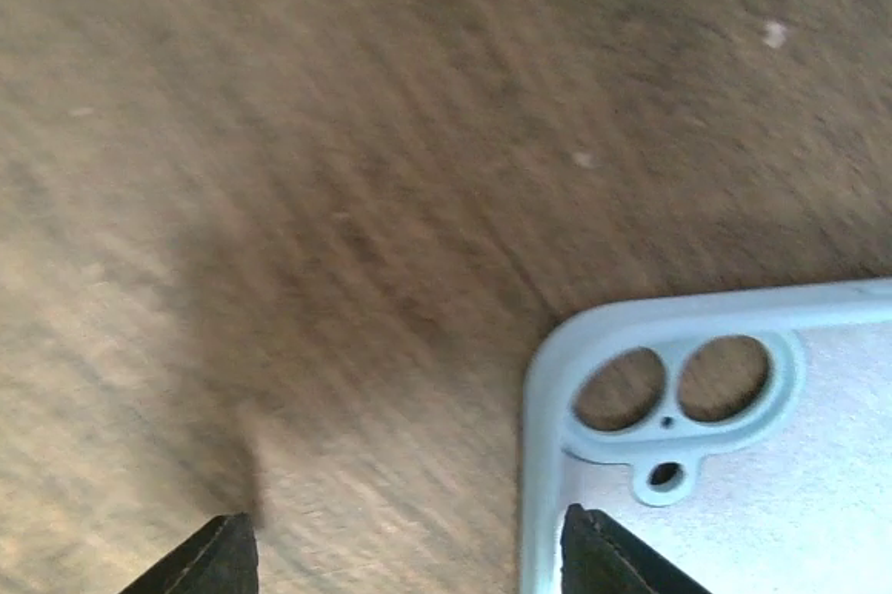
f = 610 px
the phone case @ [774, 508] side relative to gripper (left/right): Right
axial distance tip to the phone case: 1.5 cm
